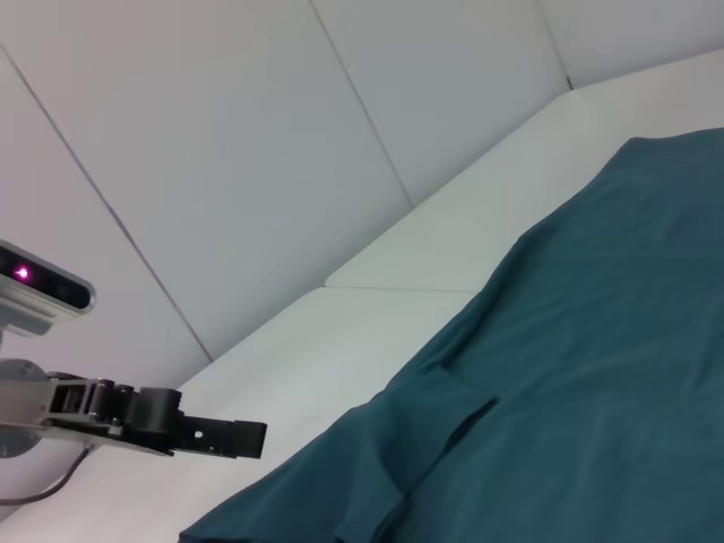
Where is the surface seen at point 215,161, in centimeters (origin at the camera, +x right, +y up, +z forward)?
(-20.2, 14.9, 90.8)

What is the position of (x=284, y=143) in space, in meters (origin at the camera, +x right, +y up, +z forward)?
(-0.116, 0.182, 0.953)

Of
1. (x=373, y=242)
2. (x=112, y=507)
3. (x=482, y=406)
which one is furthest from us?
(x=373, y=242)

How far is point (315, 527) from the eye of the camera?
0.45 m

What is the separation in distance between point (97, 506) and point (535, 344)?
45.0cm

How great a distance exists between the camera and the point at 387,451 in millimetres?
473

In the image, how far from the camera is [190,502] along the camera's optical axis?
0.59 meters

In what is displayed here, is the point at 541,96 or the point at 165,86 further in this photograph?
the point at 541,96

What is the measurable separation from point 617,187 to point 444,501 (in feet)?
1.37

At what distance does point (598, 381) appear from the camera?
44.7cm

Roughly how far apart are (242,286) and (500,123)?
509 millimetres

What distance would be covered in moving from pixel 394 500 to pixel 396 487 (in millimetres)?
18

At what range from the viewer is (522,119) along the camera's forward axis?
115.1 cm

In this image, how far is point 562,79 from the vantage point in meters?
1.18

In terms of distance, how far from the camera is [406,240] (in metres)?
0.92

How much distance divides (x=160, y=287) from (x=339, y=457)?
1.595 feet

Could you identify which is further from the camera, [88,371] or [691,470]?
[88,371]

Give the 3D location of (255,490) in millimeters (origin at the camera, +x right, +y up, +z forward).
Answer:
(-83, -158, 503)

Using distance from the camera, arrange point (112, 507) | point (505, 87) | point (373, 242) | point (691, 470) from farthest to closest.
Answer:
1. point (505, 87)
2. point (373, 242)
3. point (112, 507)
4. point (691, 470)

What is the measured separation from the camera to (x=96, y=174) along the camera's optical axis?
2.753 feet

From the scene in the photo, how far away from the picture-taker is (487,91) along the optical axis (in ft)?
3.65

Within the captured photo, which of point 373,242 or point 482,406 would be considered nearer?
point 482,406

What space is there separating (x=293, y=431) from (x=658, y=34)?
805 millimetres
